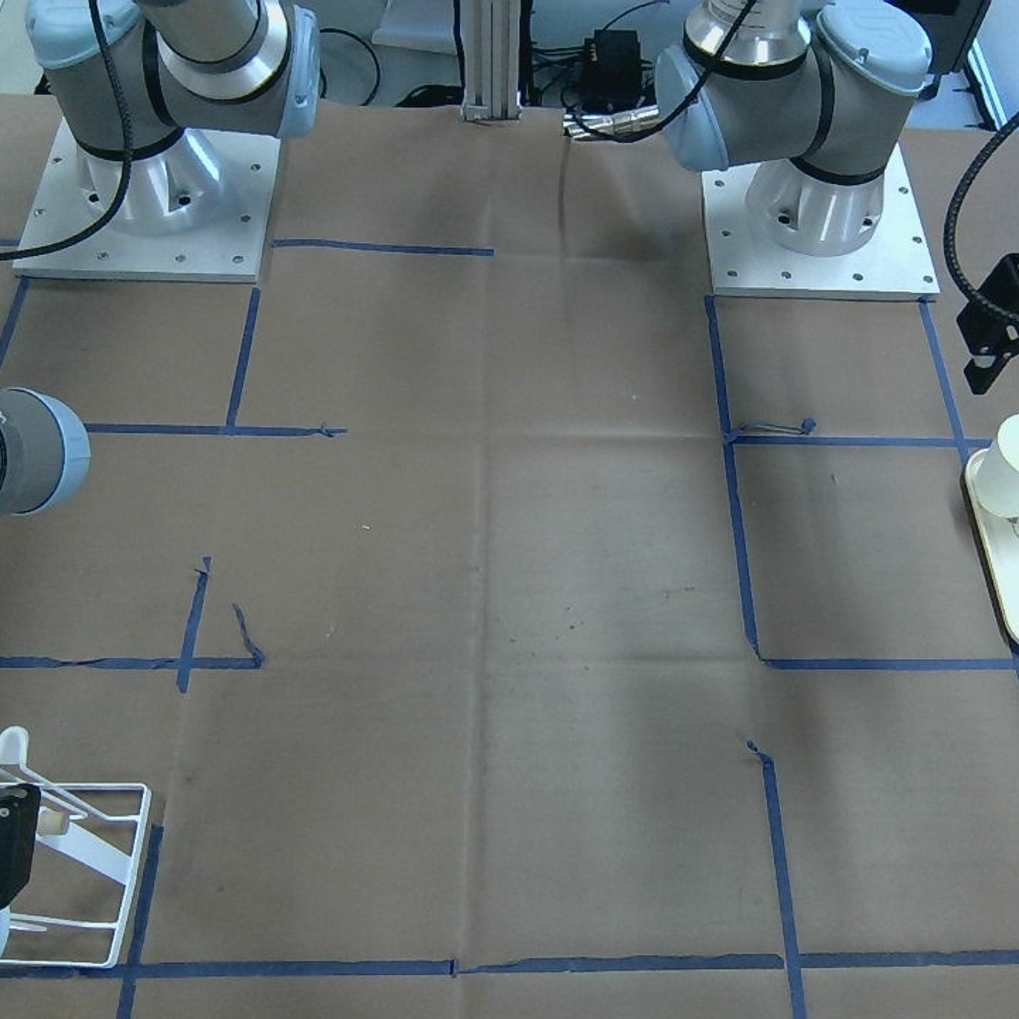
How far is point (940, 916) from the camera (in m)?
0.767
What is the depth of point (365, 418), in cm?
97.6
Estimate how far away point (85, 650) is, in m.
0.839
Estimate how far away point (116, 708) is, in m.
0.821
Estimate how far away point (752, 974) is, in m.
0.741
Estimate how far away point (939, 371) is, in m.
1.041
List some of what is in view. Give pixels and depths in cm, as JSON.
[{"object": "aluminium frame post", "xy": [490, 29], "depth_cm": 108.8}]
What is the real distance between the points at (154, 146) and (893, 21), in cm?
74.1
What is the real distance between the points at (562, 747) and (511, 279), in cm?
52.4
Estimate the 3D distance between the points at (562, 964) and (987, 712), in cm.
42.3
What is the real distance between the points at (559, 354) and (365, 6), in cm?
176.0
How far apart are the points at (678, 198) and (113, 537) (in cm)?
70.9
